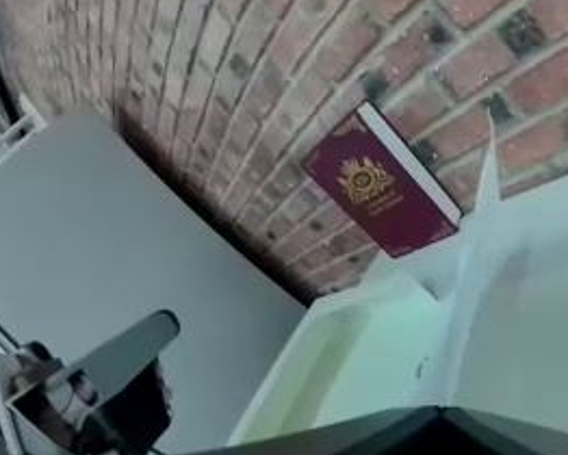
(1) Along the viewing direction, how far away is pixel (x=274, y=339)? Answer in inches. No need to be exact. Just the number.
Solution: 33
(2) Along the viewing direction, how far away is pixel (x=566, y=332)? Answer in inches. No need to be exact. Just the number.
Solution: 6
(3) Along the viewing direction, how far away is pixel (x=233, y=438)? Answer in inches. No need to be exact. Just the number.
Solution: 16
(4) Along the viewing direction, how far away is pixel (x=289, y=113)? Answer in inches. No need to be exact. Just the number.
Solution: 21
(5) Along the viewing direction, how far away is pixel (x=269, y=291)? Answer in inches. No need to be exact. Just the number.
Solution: 35
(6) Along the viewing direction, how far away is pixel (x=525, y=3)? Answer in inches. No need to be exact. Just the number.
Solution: 8
